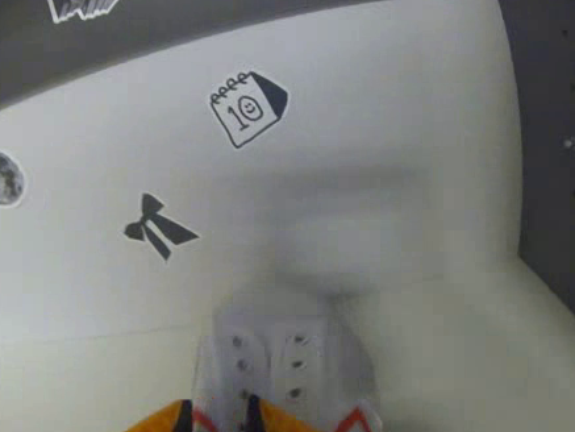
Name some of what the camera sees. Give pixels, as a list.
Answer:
- white shoe (284, 358)

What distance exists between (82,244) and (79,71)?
0.126 meters

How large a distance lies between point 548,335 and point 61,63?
13.30 inches

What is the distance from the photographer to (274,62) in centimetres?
21.6

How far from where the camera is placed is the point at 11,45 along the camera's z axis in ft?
0.623

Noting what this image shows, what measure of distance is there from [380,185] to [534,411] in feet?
0.563

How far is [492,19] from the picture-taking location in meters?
0.207

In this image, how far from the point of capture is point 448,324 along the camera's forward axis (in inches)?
9.63

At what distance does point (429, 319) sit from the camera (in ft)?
0.831

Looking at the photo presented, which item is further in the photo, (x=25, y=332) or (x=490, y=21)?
(x=25, y=332)

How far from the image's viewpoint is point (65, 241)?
9.78 inches

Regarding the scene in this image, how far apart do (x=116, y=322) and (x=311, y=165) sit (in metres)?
0.187

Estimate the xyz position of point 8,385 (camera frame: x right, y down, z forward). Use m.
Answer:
(-0.207, 0.148, 0.243)

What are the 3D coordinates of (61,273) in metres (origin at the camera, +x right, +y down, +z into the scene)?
(-0.156, 0.045, 0.258)

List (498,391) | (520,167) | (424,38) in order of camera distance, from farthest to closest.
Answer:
(520,167) > (424,38) > (498,391)

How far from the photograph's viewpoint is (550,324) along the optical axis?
0.705ft

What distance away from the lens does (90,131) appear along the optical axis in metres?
0.221

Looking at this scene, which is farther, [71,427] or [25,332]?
[25,332]
